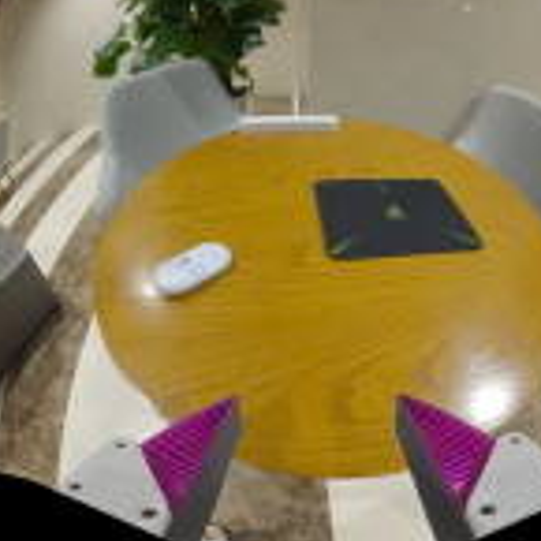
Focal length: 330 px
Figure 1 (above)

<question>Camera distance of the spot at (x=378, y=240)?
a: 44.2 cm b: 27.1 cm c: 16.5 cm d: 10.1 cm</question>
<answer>a</answer>
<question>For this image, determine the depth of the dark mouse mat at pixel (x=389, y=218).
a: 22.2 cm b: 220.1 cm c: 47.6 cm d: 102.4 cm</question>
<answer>c</answer>
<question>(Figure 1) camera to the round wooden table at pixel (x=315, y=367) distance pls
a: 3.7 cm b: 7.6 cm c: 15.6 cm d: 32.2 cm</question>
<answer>d</answer>
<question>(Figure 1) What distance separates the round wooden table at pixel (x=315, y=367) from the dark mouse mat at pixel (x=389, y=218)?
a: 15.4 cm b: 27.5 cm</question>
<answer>b</answer>
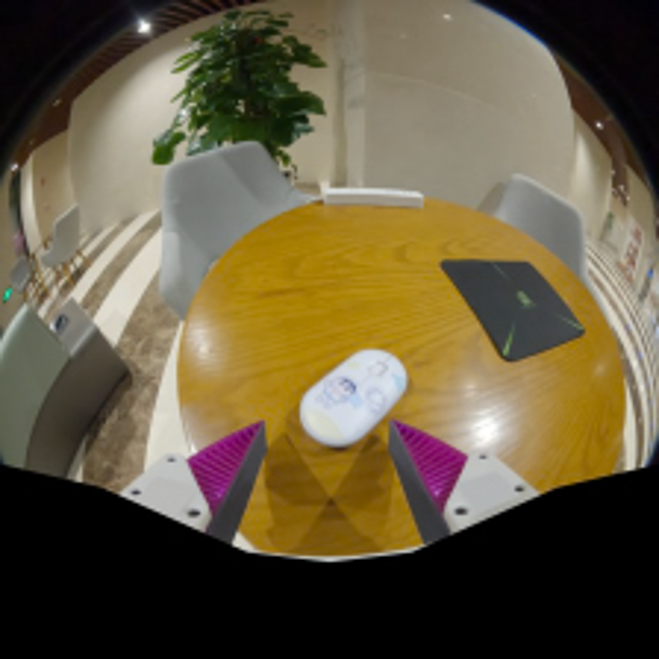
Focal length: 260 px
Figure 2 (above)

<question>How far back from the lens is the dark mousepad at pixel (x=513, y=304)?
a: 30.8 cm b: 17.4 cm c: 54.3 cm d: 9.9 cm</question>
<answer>a</answer>
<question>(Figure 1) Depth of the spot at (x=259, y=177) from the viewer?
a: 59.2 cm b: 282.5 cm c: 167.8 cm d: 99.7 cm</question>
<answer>a</answer>
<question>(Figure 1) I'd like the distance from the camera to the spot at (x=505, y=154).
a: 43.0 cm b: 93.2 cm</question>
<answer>b</answer>
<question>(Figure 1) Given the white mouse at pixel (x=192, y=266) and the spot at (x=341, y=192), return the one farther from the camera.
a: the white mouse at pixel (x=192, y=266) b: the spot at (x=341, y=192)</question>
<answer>b</answer>
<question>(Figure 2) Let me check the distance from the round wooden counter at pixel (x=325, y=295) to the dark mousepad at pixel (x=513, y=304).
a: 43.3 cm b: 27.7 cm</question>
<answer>b</answer>
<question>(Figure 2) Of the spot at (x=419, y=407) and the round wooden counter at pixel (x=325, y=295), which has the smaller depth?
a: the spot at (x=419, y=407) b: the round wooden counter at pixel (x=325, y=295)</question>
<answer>a</answer>
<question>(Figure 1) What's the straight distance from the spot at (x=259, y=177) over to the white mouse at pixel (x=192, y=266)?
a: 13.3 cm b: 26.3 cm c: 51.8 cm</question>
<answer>b</answer>
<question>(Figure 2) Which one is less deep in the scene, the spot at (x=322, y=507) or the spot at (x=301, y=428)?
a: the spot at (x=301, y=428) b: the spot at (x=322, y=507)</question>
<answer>b</answer>
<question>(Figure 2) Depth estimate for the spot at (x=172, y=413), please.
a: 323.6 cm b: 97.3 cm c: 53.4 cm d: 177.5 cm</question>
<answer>b</answer>
